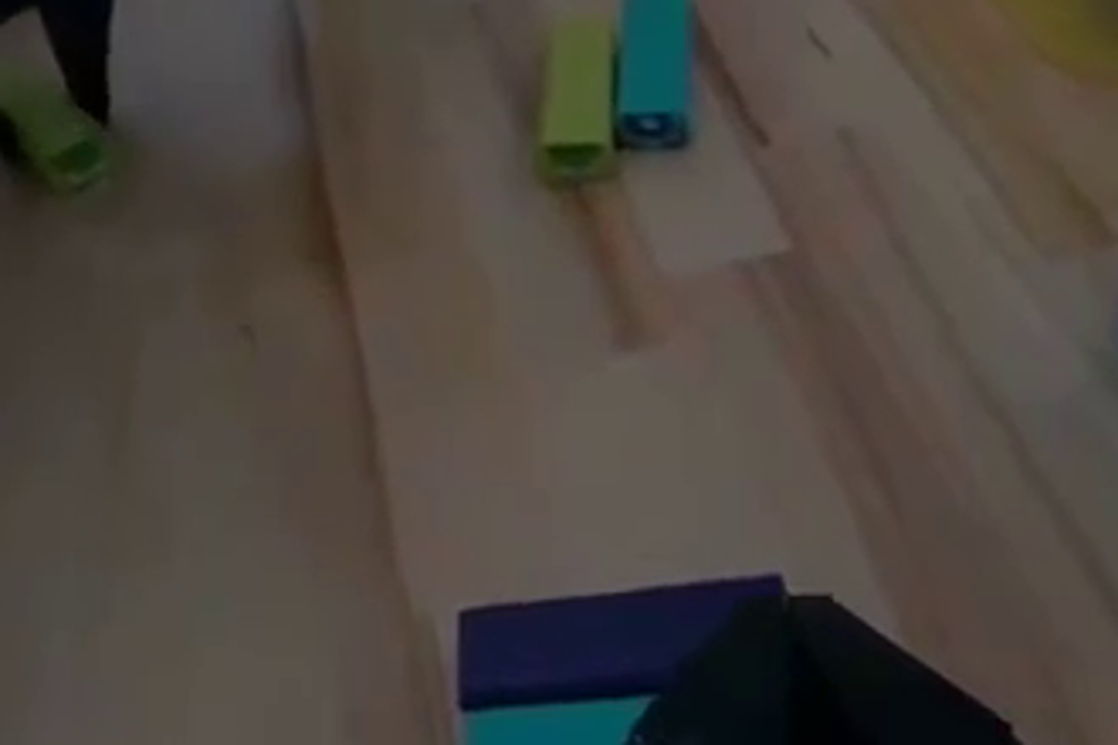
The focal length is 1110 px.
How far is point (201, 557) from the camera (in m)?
0.282
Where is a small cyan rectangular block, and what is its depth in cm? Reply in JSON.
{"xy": [658, 8], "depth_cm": 40.1}
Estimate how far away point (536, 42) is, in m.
0.418
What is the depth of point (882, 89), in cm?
39.3
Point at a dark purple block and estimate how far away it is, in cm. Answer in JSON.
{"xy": [591, 648], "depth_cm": 24.9}
